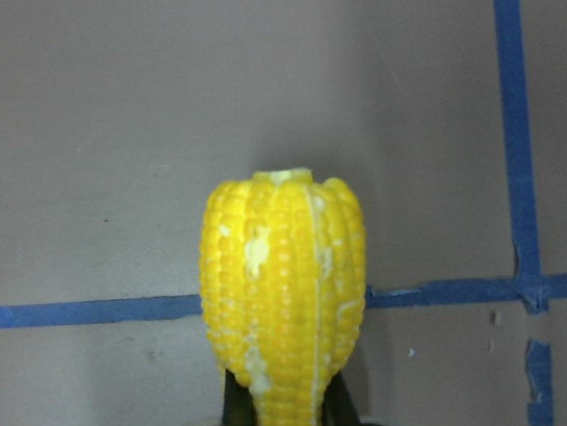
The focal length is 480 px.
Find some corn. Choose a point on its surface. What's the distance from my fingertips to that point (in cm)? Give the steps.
Where the fingertips would meet: at (281, 398), depth ≈ 16.0 cm
Corn: at (284, 280), depth ≈ 13.8 cm
Forward = object depth - fingertip depth = 13.8 - 16.0 = -2.2 cm
Right of the fingertips ≈ -0.1 cm
Down from the fingertips ≈ -4.2 cm
Straight-line distance = √(forward² + right² + down²) = √((-2.2)² + (-0.1)² + (-4.2)²) = 4.7 cm
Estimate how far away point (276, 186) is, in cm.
14.7
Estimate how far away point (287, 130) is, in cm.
20.3
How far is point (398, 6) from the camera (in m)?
0.197
